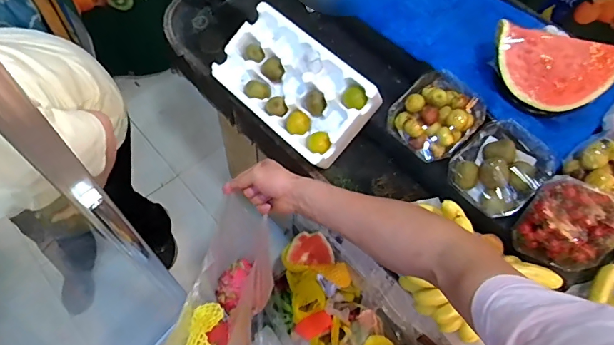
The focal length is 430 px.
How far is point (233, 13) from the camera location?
1021 mm

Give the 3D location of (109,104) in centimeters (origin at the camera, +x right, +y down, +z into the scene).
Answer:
(-46.8, -16.2, 102.2)

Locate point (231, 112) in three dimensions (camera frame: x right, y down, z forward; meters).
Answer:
(-0.177, -0.140, 1.014)

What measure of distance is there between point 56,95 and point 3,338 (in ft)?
3.68

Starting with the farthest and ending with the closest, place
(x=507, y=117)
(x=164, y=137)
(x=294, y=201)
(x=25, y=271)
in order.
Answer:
(x=164, y=137) > (x=25, y=271) > (x=507, y=117) > (x=294, y=201)

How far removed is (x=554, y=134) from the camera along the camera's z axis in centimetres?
77.4

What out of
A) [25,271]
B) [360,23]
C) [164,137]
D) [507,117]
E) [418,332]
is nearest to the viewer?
[507,117]

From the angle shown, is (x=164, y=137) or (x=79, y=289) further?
(x=164, y=137)

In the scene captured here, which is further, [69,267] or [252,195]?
[69,267]

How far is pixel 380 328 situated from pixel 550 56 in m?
0.89

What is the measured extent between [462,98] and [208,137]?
1397mm

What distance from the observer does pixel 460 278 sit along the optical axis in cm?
49.8

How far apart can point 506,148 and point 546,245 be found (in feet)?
0.60

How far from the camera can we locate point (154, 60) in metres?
1.93

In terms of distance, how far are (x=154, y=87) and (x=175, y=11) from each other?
33.45 inches

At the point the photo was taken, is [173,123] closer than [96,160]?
No

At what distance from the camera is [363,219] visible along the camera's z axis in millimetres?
580

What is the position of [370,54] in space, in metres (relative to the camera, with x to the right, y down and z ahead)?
(0.141, -0.262, 0.955)

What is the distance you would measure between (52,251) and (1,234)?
17.4 cm

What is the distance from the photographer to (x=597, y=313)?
1.079 feet

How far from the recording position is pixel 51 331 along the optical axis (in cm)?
155.1

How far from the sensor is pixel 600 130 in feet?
2.62

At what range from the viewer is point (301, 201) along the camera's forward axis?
634 mm
